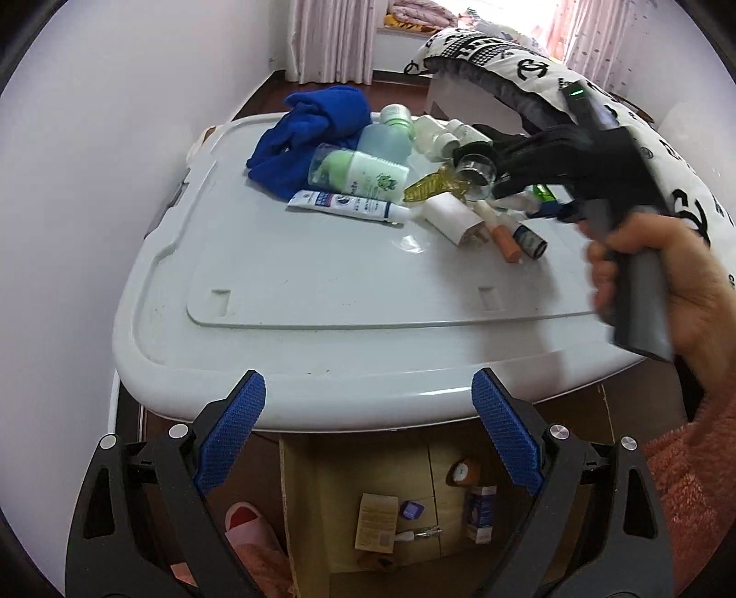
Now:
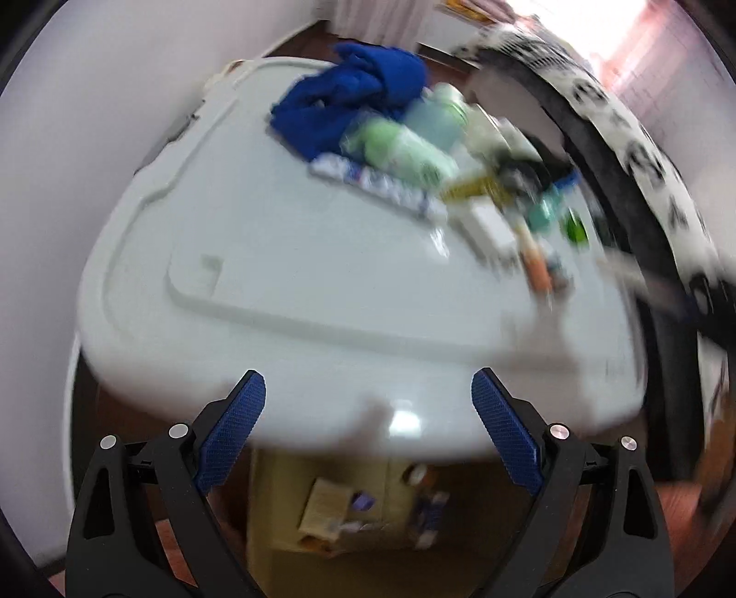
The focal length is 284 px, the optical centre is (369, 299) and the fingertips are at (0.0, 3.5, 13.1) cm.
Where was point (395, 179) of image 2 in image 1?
[359, 196]
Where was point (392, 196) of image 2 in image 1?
[359, 211]
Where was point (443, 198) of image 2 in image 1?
[405, 201]
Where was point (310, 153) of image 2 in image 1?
[286, 194]
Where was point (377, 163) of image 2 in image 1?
[341, 187]
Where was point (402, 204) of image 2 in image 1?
[370, 215]
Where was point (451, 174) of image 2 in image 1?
[407, 179]
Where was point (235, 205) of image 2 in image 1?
[232, 246]
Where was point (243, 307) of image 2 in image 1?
[251, 323]
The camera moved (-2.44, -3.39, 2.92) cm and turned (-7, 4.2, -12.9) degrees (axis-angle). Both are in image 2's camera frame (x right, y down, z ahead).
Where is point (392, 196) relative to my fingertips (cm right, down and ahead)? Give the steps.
In image 1: (359, 211)
Lens distortion: small
With the camera's turn undone = (359, 211) rotated by (7, -4.2, 12.9) degrees = (362, 169)
Shift in x = 362 - 392 = -30 px
Pixels from centre = 362 - 369 = -7 px
Depth = (focal length × move right - pixels from centre × move ahead) / shift = (284 × (-2.44) - (-7) × 2.92) / (-30) = (-692.96 - (-20.44)) / (-30) = -672.52 / (-30) = 22.4 cm
Right of the camera ≈ 1.9 cm
Down from the camera ≈ -8.5 cm
From the fingertips = (right, down, depth) - fingertips = (1.9, -8.5, 22.4) - (0.0, 3.5, 13.1) = (1.9, -12.0, 9.3) cm
Is that point where the fingertips would close? no
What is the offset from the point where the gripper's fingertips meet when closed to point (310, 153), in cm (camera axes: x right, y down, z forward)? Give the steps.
In image 1: (286, 194)
Lens distortion: too large to triangulate
Depth ≈ 21.8 cm
Right of the camera ≈ -5.1 cm
Down from the camera ≈ -12.6 cm
From the fingertips = (right, down, depth) - fingertips = (-5.1, -12.6, 21.8) - (0.0, 3.5, 13.1) = (-5.1, -16.1, 8.7) cm
Is that point where the fingertips would close? no
